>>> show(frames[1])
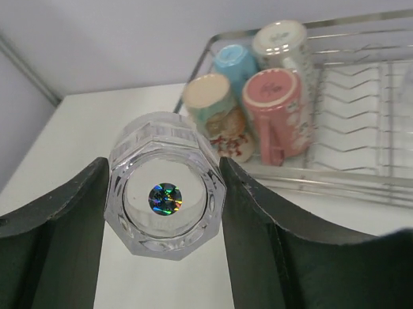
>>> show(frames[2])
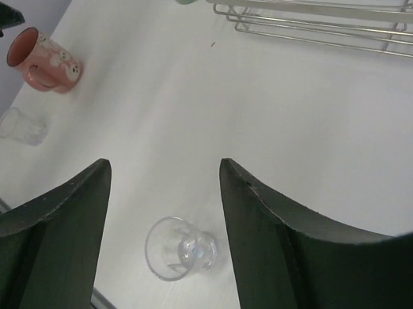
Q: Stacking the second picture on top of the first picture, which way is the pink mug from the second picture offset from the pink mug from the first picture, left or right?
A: Left
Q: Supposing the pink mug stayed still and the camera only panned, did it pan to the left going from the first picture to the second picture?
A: No
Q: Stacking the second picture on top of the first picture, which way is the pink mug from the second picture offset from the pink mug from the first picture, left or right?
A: Left
